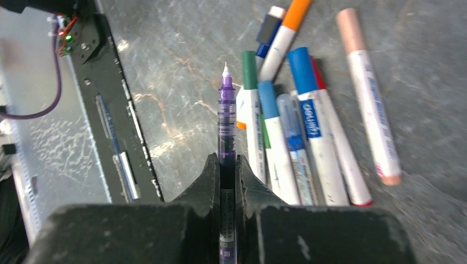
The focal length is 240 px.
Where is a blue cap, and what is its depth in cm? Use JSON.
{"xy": [297, 56], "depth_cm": 16.3}
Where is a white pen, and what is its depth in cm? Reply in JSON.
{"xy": [318, 131], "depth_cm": 16.7}
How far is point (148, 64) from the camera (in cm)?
29.6
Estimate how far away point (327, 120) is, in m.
0.172
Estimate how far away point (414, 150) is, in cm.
15.5
